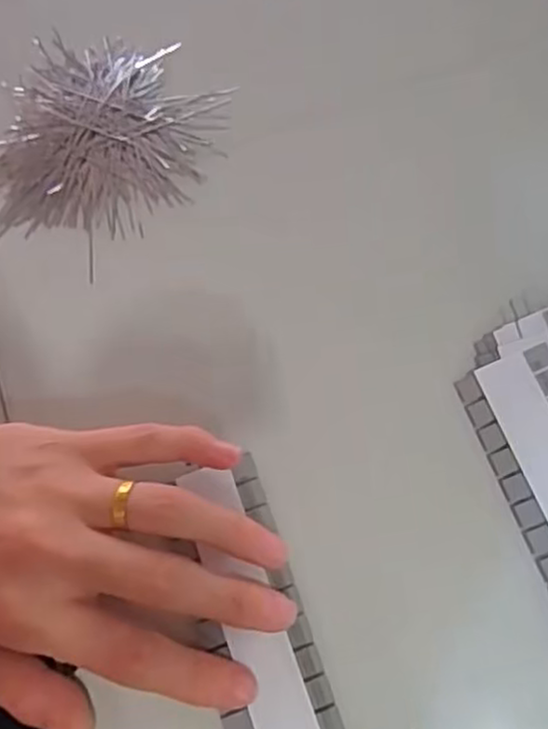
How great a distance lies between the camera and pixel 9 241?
327 mm

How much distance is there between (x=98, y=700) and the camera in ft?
0.843

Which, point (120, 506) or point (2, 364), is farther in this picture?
point (2, 364)

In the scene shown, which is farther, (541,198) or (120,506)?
(541,198)

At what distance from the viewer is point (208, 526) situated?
25.0 centimetres

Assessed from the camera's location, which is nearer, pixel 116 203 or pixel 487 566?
pixel 487 566

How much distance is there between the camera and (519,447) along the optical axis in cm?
26.4

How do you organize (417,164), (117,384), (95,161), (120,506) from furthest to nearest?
(417,164) > (95,161) > (117,384) > (120,506)

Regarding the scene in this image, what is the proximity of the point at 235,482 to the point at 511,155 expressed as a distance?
8.75 inches

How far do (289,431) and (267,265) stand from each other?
0.259 ft

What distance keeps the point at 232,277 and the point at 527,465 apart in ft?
0.486

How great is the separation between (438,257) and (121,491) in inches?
7.89

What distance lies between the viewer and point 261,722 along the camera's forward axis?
9.73 inches

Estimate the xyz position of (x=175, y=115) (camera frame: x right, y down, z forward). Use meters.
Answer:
(-0.046, -0.118, 0.338)

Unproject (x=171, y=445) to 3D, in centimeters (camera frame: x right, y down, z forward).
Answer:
(-3.7, 3.0, 26.3)

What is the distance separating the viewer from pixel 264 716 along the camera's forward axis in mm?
247

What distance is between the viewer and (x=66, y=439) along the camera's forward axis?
0.878 ft

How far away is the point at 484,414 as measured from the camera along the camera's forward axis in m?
0.274

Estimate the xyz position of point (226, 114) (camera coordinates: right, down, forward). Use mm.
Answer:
(-22, -120, 339)

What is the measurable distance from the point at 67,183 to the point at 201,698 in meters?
0.225

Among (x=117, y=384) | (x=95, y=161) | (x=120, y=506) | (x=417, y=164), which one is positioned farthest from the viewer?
(x=417, y=164)

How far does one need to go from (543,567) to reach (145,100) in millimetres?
272

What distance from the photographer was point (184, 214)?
324 millimetres
